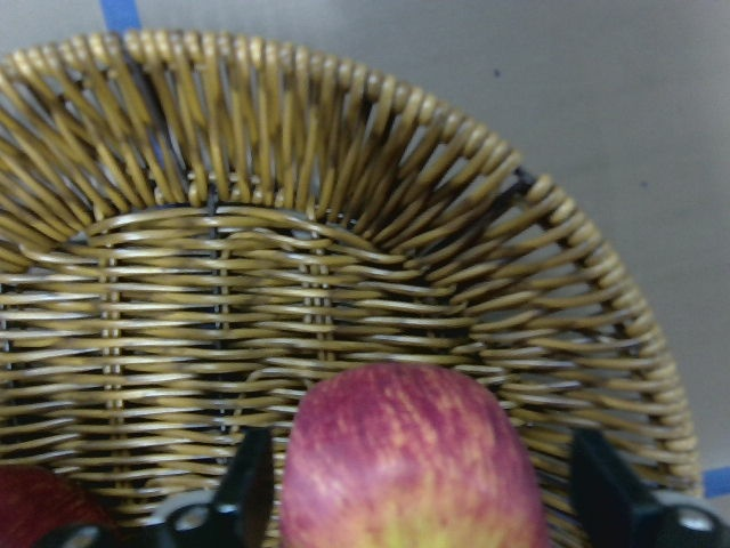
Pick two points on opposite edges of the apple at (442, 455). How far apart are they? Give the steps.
Physical span: about 4.7 cm
Edges: (286, 455), (527, 455)
Apparent span = 527 - 286 = 241 px
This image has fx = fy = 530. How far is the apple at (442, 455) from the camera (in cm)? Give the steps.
Distance from the camera = focal length * physical span / apparent span = 530 * 4.7 / 241 = 10.3 cm
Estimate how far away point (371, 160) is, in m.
0.135
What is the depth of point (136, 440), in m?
0.152
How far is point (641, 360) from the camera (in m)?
0.131
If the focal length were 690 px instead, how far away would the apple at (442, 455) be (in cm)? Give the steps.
Distance from the camera = focal length * physical span / apparent span = 690 * 4.7 / 241 = 13.5 cm
